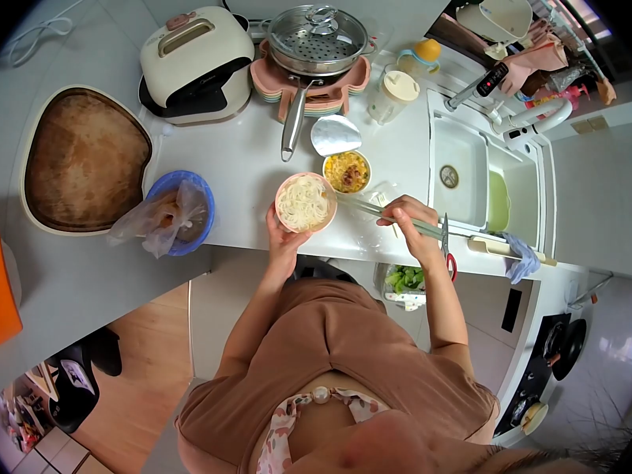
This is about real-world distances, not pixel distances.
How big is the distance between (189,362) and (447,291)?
1494mm

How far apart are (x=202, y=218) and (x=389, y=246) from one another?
44.8cm

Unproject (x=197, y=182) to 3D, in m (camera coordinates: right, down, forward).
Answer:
(-0.249, -0.119, 0.464)

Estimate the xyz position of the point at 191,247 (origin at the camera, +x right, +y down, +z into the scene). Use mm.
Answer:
(-262, 19, 464)

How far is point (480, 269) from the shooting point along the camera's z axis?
61.1 centimetres

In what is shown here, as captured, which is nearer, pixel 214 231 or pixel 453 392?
pixel 453 392

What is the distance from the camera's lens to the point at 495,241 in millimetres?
609

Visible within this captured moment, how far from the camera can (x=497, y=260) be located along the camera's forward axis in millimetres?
604

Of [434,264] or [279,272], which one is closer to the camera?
[434,264]

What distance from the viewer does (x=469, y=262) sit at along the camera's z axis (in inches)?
23.54

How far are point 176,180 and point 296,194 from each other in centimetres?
27.4

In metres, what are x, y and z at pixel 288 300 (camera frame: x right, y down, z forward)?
(-0.054, 0.123, 0.459)

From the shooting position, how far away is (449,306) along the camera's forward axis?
361 millimetres

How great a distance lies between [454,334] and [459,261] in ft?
0.966

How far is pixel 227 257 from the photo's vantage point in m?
1.331

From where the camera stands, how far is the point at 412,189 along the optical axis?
1905 mm

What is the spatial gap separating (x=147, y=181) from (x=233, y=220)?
10.24 inches

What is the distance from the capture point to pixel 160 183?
17.90 inches

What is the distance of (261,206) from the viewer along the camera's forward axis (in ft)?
1.775

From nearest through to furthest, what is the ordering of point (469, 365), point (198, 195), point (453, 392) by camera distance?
point (453, 392)
point (469, 365)
point (198, 195)

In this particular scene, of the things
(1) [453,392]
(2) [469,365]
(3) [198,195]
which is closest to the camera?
(1) [453,392]

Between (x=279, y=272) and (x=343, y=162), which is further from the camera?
(x=343, y=162)

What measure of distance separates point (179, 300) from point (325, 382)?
1.309 meters
